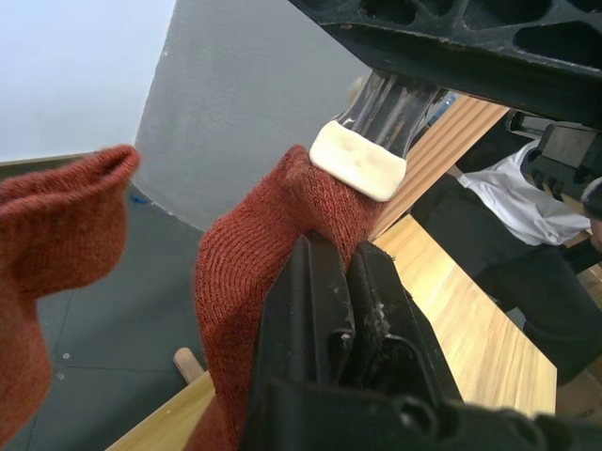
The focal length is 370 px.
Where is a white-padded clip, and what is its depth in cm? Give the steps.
Pixel: (354, 160)
Edge pixels: (316, 139), (398, 185)
Apparent size = √((398 − 316)² + (185 − 139)²) = 94 px
Real size ≈ 2.2 cm
Depth = focal length × real size ÷ apparent size = 370 × 2.2 ÷ 94 = 8.7 cm
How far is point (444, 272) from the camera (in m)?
0.509
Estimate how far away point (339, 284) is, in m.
0.072
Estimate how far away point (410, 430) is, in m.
0.050
